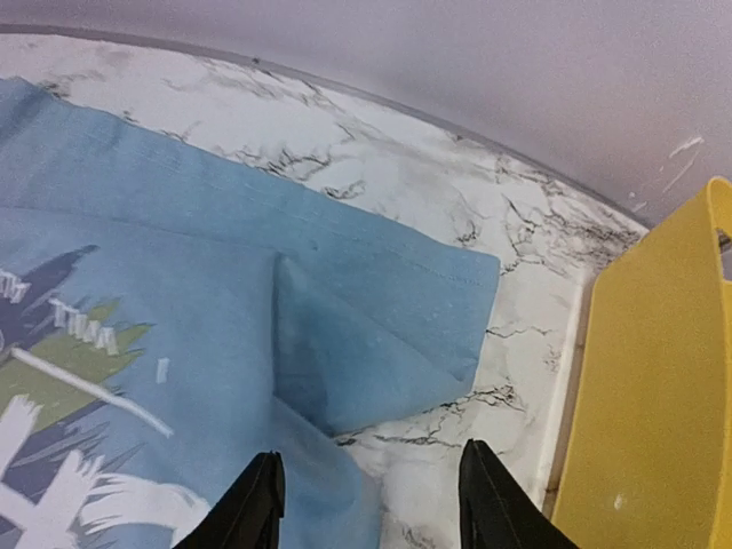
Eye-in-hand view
> What's the distance between the surface at (158, 428) and the surface at (101, 93)?
about 9.2 inches
> What's the distance between the surface at (606, 413) and the surface at (639, 167)?
about 8.4 inches
> What's the distance between the surface at (57, 162) and the surface at (502, 114)?
about 12.5 inches
> Checking: how far is the surface at (639, 167) from my camera right now?
about 10.4 inches
> What's the depth to the surface at (158, 428)?
about 6.3 inches
> Is the camera closer to the surface at (606, 413) than to the surface at (101, 93)?
yes
> Quick one: depth of the surface at (48, 353)?
about 6.2 inches
